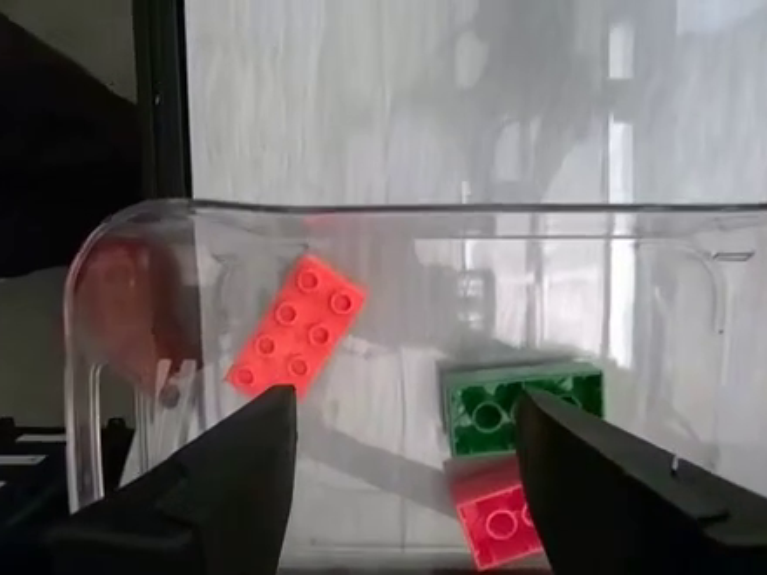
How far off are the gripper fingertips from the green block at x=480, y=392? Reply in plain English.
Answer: 14.4 centimetres away.
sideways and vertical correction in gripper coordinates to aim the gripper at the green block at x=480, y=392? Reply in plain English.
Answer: In gripper coordinates, pointing the fingers straight at the green block at x=480, y=392 calls for a shift of 4.0 centimetres to the right and 6.3 centimetres down.
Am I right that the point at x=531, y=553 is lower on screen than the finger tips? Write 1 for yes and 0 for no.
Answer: 1.
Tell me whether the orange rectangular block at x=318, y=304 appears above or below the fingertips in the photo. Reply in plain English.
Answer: The orange rectangular block at x=318, y=304 appears above the fingertips in the photo.
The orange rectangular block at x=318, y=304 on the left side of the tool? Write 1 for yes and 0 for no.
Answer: 1
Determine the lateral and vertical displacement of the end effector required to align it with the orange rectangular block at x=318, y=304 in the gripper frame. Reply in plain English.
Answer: You'd move 2.9 centimetres to the left and 2.3 centimetres down.
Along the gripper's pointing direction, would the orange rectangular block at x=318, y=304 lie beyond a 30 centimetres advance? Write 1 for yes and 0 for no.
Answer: 0
